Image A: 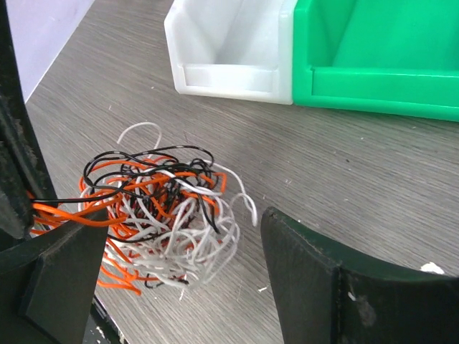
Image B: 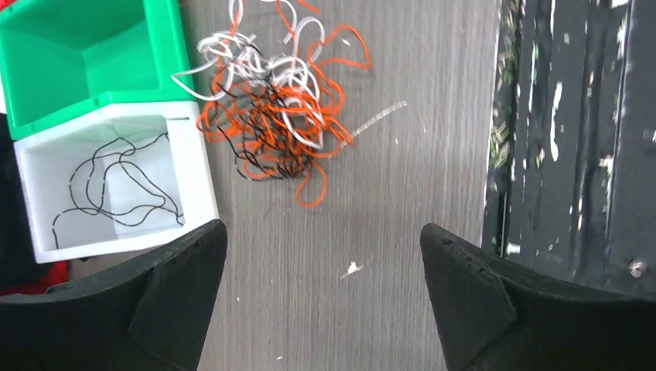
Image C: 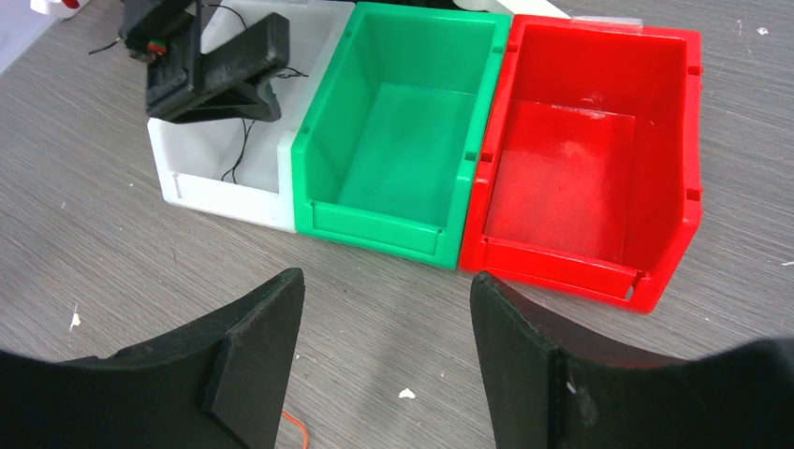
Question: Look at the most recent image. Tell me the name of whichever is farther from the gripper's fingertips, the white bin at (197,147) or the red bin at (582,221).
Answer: the white bin

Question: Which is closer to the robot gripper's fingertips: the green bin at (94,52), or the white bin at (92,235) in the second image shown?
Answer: the white bin

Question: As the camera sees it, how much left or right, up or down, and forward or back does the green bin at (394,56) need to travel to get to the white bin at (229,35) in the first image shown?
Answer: left 0.12 m; up 0.06 m; forward 0.10 m

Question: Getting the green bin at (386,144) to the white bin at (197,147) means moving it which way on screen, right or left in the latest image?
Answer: left

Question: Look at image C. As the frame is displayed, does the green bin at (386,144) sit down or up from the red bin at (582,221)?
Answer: up

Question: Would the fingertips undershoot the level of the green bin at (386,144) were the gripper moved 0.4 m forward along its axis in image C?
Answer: no

